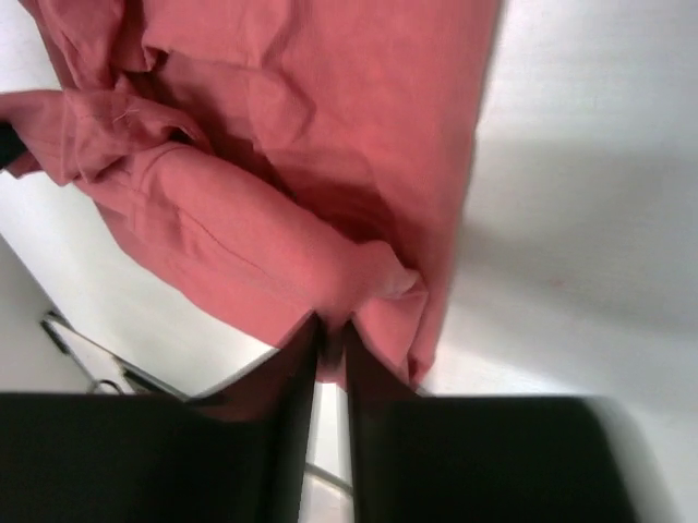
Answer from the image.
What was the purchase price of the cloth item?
The price of the cloth item cannot be determined from the photo.
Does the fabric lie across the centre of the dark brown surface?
The surface beneath the fabric is white or pale, not dark brown.
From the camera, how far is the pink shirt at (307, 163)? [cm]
18.1 cm.
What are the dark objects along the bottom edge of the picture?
The jaws of a gripper
